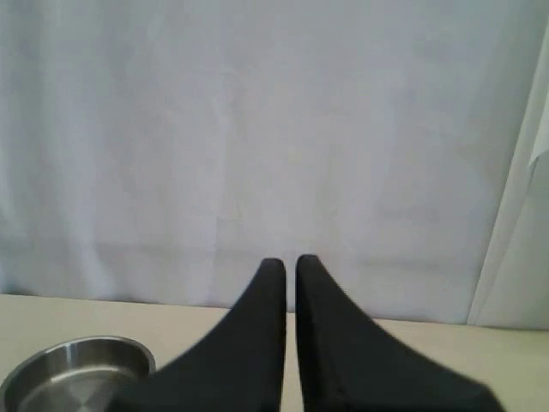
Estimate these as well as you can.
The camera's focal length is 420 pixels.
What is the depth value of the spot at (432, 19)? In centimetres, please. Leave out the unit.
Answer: 63.8
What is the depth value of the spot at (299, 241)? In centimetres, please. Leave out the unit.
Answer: 75.0
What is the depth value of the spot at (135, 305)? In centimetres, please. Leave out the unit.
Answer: 79.2
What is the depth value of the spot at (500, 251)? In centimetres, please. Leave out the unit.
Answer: 72.0
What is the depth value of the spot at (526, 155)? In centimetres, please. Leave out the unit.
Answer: 67.1
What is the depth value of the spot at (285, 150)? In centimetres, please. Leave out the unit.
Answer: 70.6
